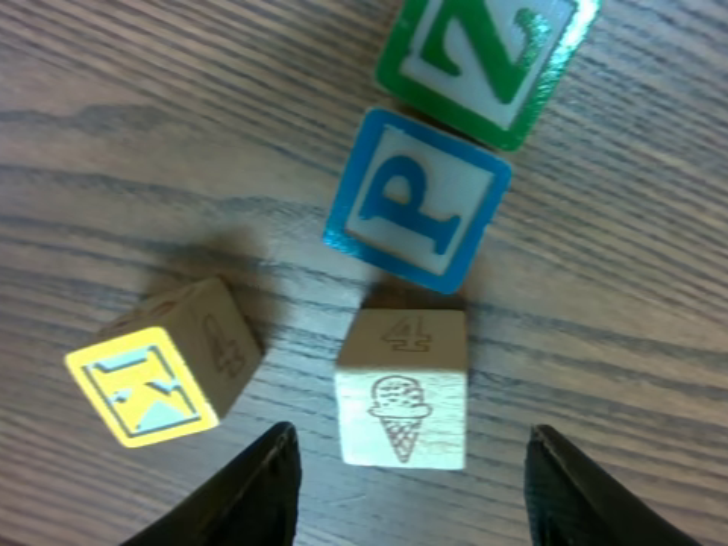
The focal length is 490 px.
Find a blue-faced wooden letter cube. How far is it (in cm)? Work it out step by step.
Pixel: (425, 182)
Edge pixels: (344, 172), (483, 230)
Apparent span = sqrt((483 - 344)**2 + (230 - 172)**2) = 151 px
Physical span ~ 2.9 cm
Depth = focal length * physical span / apparent span = 490 * 2.9 / 151 = 9.4 cm
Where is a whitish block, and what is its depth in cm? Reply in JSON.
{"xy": [402, 363], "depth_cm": 11.2}
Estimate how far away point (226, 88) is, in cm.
12.0
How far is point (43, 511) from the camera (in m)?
0.184
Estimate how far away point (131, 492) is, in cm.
17.5
